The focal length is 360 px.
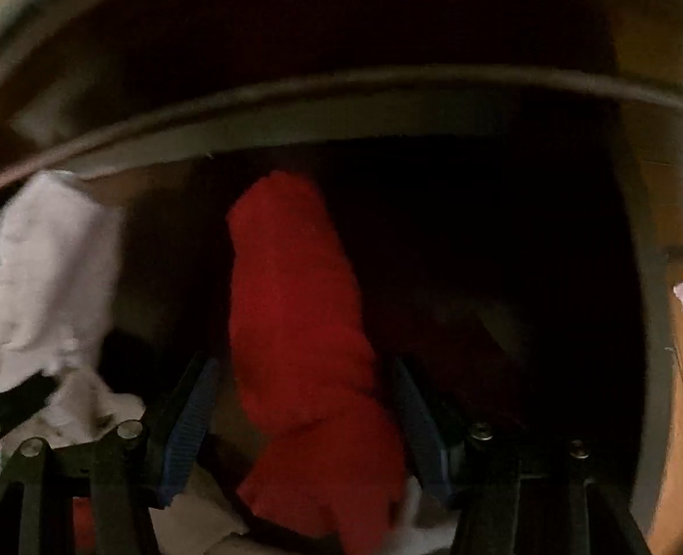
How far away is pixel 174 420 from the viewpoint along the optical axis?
76mm

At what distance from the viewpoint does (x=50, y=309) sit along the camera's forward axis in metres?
0.118

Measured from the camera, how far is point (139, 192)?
22.0 cm

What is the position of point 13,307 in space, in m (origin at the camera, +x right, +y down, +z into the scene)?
(-0.139, 0.014, 0.103)

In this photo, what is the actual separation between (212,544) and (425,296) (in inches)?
6.13

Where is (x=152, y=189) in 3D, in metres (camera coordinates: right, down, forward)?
(-0.131, -0.062, 0.218)

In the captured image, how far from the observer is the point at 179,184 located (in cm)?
21.4

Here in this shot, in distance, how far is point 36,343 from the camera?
4.43 inches

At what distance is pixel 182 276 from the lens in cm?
19.5

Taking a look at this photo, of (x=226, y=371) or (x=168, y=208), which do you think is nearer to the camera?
(x=226, y=371)

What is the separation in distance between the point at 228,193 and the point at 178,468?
0.549 ft

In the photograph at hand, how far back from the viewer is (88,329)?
0.456 ft

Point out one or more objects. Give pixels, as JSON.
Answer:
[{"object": "red garment", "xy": [299, 321]}]

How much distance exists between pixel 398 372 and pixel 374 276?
0.063 meters

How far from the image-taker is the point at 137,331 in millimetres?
192

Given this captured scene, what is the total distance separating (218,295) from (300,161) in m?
0.088

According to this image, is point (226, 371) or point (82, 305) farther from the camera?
point (226, 371)

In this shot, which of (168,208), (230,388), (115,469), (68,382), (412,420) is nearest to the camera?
(115,469)
